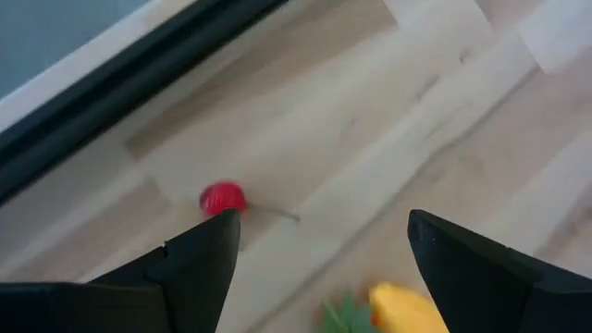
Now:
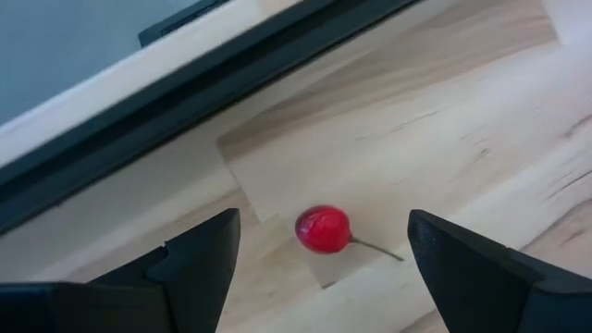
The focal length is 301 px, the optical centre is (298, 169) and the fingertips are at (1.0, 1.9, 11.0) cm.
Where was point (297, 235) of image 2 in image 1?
[202, 210]
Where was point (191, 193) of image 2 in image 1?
[108, 191]
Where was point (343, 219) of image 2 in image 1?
[238, 191]
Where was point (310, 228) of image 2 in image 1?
[211, 202]
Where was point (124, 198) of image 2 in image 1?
[45, 204]
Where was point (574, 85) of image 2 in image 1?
[416, 58]
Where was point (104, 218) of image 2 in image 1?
[30, 225]
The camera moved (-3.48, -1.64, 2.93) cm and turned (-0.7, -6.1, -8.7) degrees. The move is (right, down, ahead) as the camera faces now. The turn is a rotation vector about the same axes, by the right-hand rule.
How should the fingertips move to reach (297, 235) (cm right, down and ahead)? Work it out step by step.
Match in image 1: (202, 210)
Lens distortion: small
With the camera's turn undone = (202, 210) rotated by (0.7, 6.1, 8.7) degrees = (232, 193)
Parallax in x = 232 - 297 = -65 px
Pixels from centre = 232 - 298 = -66 px
Depth = (focal length * move right - pixels from centre * move ahead) / parallax = (301 * (-3.48) - (-66) * 2.93) / (-65) = (-1047.48 - (-193.38)) / (-65) = -854.1 / (-65) = 13.1 cm
Right of the camera = (x - centre x) * depth / focal length = (297 - 298) * 13.1 / 301 = 0.0 cm
Down from the camera = (y - centre y) * depth / focal length = (235 - 169) * 13.1 / 301 = 2.9 cm
Offset = (right, down, depth) - fingertips = (0.0, 2.9, 13.1) - (1.0, 1.9, 11.0) = (-1.0, 1.0, 2.1) cm
Is that point where the fingertips would close? no
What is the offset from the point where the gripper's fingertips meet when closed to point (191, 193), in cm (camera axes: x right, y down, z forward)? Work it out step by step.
Match in image 1: (108, 191)
Lens distortion: small
With the camera's turn undone = (108, 191) rotated by (0.7, 6.1, 8.7) degrees = (149, 161)
Parallax in x = 149 - 191 = -42 px
Pixels from centre = 149 - 298 = -149 px
Depth = (focal length * move right - pixels from centre * move ahead) / parallax = (301 * (-3.48) - (-149) * 2.93) / (-42) = (-1047.48 - (-436.57)) / (-42) = -610.91 / (-42) = 14.5 cm
Right of the camera = (x - centre x) * depth / focal length = (191 - 298) * 14.5 / 301 = -5.2 cm
Down from the camera = (y - centre y) * depth / focal length = (193 - 169) * 14.5 / 301 = 1.2 cm
Offset = (right, down, depth) - fingertips = (-5.2, 1.2, 14.5) - (1.0, 1.9, 11.0) = (-6.2, -0.7, 3.5) cm
Is that point where the fingertips would close? no
